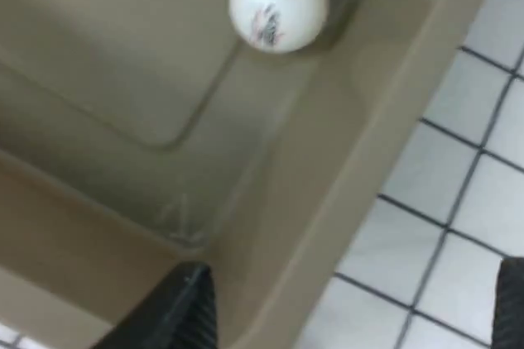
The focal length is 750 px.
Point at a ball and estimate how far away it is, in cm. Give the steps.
Location: (276, 1)
Edges: (228, 3), (328, 3)
Span in pixels = 328 - 228 = 100 px
Physical span ~ 4.0 cm
Depth = focal length * physical span / span in pixels = 750 * 4.0 / 100 = 30.0 cm
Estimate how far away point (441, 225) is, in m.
0.332
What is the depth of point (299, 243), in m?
0.231
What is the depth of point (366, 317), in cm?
32.2
